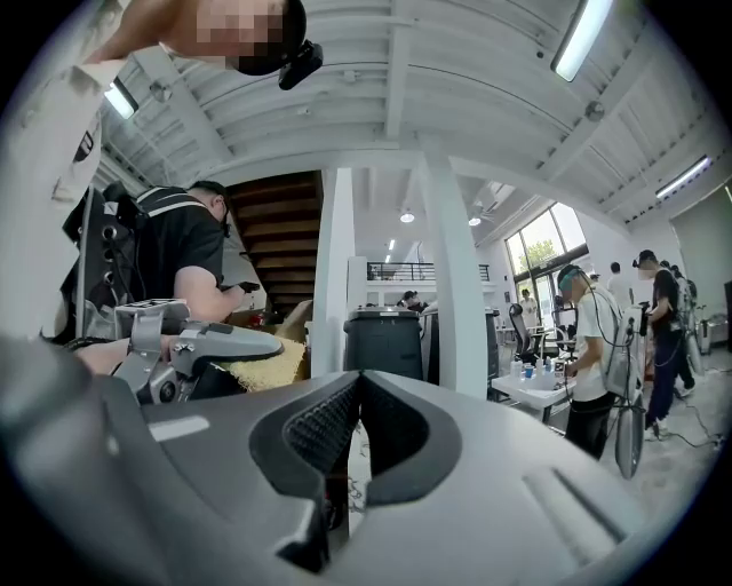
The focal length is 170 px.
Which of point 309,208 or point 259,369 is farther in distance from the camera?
point 309,208

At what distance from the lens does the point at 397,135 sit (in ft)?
3.985

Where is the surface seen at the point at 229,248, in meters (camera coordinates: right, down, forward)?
(-2.796, -0.835, 3.105)

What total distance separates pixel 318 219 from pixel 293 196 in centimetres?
43.7

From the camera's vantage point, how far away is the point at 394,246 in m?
6.666

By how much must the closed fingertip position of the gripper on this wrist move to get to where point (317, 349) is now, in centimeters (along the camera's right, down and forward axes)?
(-29.7, 37.8, 104.3)

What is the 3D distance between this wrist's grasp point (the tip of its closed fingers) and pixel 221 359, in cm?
12.7

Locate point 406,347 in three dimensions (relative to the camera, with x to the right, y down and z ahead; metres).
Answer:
(0.341, 0.441, 1.224)

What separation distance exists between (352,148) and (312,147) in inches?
14.37

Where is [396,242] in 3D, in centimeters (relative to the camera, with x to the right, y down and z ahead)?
(140.8, -183.5, 664.6)

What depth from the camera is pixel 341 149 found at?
1311 millimetres

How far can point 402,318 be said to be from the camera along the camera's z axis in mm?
1276

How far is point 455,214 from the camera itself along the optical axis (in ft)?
3.598

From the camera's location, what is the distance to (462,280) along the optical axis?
0.984 meters

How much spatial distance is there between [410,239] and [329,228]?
18.728ft

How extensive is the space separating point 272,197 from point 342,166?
1.026 metres

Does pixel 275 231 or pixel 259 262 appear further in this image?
pixel 259 262

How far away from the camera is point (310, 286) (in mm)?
2826

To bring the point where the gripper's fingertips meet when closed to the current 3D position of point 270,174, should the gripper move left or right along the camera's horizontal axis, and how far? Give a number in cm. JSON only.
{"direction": "left", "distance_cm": 94.8}

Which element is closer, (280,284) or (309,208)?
(309,208)

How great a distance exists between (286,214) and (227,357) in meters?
2.338

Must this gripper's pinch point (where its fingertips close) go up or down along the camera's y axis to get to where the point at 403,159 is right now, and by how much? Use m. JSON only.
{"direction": "up", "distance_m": 1.275}

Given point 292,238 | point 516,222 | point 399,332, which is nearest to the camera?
point 399,332

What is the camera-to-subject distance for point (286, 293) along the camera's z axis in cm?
289.6

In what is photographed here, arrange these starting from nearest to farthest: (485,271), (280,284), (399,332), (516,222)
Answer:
(399,332), (280,284), (516,222), (485,271)

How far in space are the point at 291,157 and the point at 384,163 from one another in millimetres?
904

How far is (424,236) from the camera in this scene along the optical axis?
6410 mm
